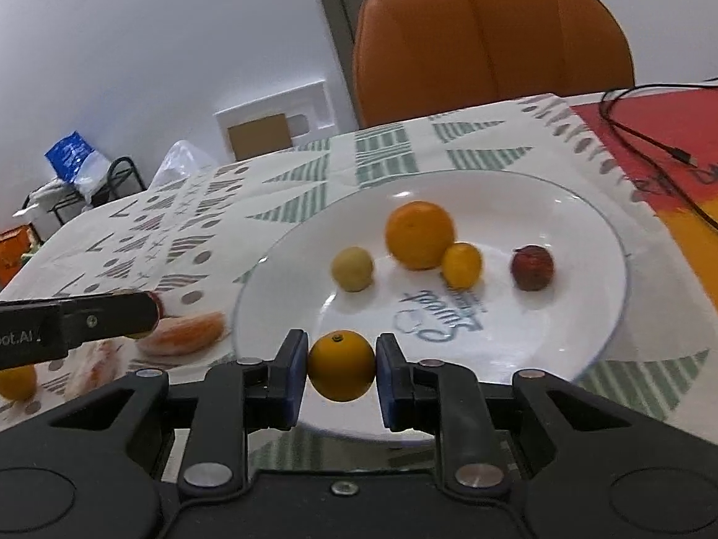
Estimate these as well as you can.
If the small fruit located at (x=339, y=360) were picked up and set down at the plate located at (x=498, y=329), it would have traveled across the image to the right.
the plate located at (x=498, y=329) is the destination; in depth from the camera, the small fruit located at (x=339, y=360) goes farther
Moving the small orange located at (x=460, y=262) over to the small fruit located at (x=339, y=360) requires a horizontal shift in the frame to the left.
